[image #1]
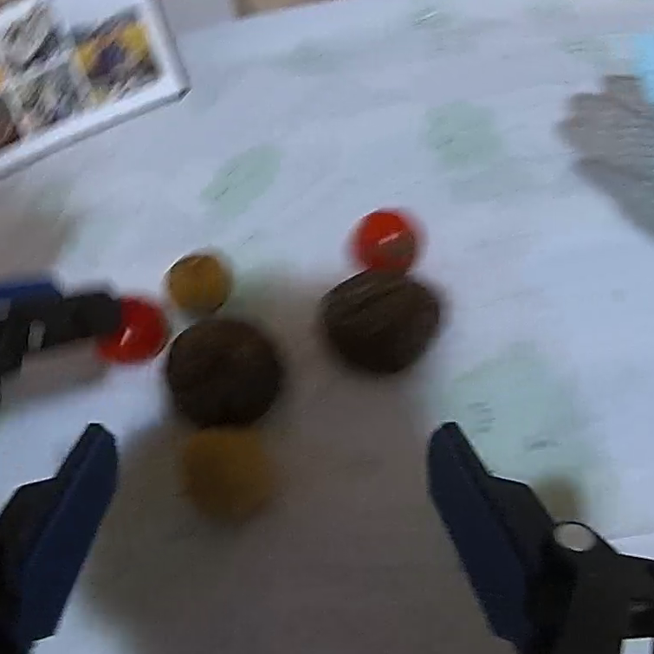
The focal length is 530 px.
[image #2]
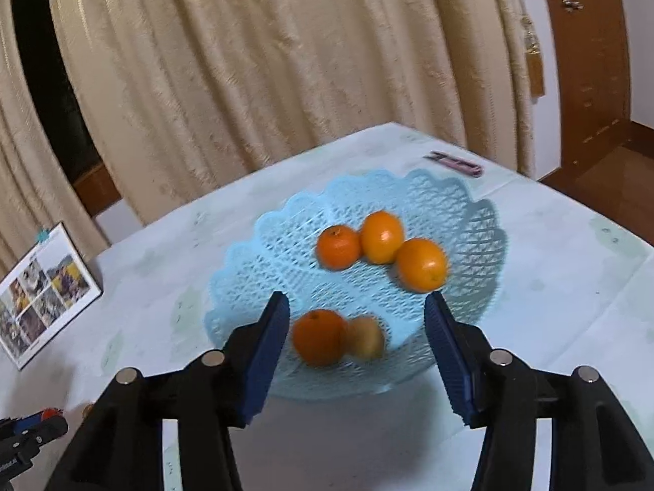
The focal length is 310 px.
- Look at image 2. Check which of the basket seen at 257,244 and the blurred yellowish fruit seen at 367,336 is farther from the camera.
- That would be the basket.
